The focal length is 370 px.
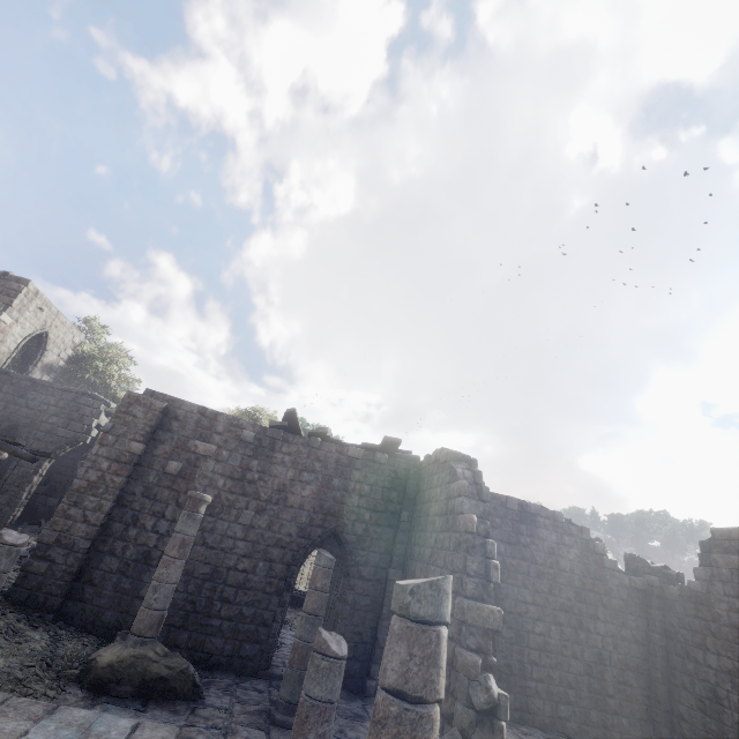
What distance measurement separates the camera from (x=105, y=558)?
10680 millimetres

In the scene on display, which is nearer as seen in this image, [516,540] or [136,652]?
[136,652]

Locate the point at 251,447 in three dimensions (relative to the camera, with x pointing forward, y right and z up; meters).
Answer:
(12.80, -4.10, -2.70)

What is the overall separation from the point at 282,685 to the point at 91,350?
26.8 meters

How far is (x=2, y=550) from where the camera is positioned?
7.96m

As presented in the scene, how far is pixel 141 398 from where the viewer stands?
12.2 metres

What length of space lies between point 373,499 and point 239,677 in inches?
236

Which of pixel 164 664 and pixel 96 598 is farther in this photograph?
pixel 96 598

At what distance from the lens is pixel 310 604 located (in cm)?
872

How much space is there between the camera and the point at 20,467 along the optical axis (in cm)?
1669

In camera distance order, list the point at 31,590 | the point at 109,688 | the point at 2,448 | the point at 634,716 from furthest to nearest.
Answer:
the point at 634,716
the point at 2,448
the point at 31,590
the point at 109,688

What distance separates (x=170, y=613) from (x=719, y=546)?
1707cm

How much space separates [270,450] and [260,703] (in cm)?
662

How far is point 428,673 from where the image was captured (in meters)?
2.84

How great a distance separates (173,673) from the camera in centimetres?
784

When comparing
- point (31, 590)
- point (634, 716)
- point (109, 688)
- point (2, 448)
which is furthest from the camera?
point (634, 716)

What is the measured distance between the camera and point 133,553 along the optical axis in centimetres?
1083

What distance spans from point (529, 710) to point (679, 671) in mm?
5217

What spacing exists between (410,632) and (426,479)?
9556 mm

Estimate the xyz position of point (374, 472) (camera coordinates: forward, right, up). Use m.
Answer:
(13.37, 0.19, -3.74)

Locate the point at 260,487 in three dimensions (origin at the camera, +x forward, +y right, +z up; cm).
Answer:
(1234, -365, -395)

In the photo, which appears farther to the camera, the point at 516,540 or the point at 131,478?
the point at 516,540

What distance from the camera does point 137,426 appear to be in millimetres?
11852
